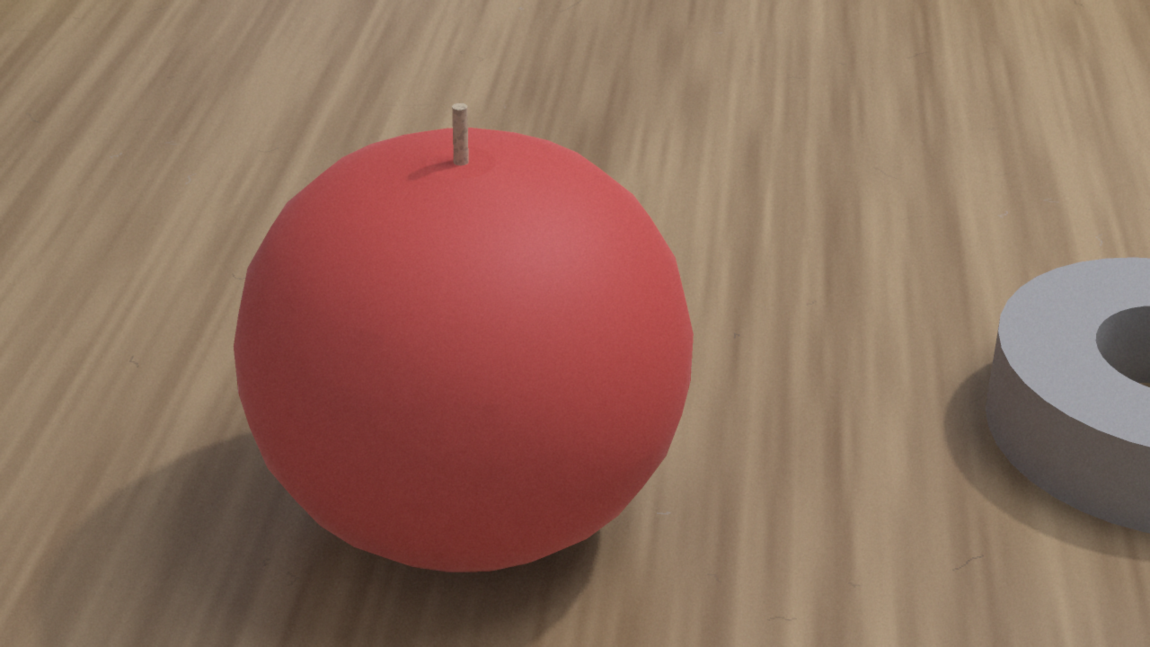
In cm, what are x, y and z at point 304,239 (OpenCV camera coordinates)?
(-4.4, -1.4, 30.3)

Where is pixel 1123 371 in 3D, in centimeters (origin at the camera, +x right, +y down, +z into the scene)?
(11.3, 1.0, 38.4)

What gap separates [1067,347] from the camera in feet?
1.189

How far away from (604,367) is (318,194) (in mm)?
57

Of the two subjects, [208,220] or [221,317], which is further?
[208,220]

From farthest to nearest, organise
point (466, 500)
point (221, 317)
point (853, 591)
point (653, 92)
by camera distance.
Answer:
1. point (653, 92)
2. point (221, 317)
3. point (853, 591)
4. point (466, 500)

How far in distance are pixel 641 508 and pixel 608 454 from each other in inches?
1.96

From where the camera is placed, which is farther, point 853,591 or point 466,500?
point 853,591

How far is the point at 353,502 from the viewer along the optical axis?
0.301m

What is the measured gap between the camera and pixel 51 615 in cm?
32.2

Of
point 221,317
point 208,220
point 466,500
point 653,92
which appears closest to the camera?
point 466,500

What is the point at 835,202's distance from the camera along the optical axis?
1.470 ft

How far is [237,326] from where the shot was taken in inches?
12.43

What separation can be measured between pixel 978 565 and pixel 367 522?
0.113m

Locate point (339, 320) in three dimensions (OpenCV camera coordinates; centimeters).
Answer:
(-3.7, 0.0, 29.2)

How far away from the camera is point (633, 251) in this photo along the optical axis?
30.6cm

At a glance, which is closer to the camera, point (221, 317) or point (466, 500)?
point (466, 500)

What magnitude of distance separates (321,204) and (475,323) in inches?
1.48

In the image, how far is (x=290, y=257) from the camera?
0.994 feet

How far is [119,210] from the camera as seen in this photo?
440mm

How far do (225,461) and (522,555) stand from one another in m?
0.076

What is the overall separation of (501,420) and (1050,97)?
26.1cm

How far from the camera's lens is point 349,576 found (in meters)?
0.332
